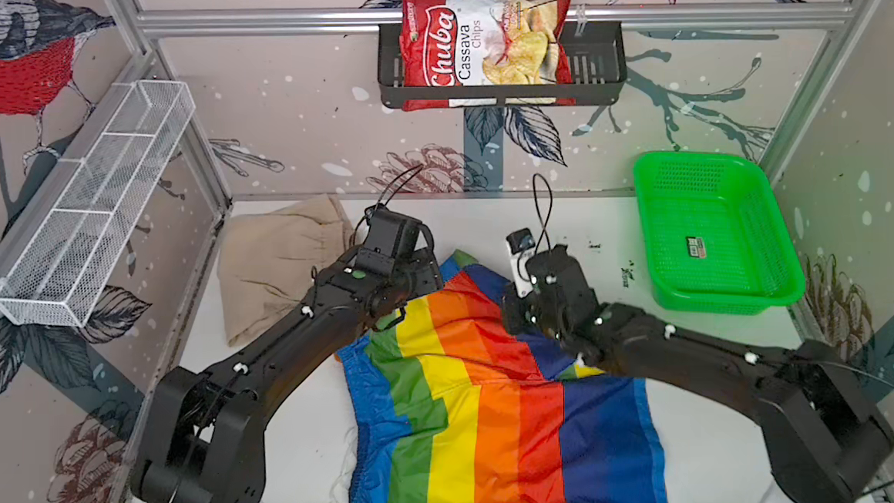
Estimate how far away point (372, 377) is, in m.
0.921
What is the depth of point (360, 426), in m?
0.869
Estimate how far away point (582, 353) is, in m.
0.663
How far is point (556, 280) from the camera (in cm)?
68.4
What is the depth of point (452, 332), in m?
0.967
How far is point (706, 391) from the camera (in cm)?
55.6
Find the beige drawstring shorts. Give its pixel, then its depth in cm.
(283, 244), 111.3 cm
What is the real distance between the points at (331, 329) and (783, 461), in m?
0.436
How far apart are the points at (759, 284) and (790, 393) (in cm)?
67.8
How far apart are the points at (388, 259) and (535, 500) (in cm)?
42.0
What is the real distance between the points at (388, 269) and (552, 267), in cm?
20.4
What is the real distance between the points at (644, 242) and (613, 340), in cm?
45.6
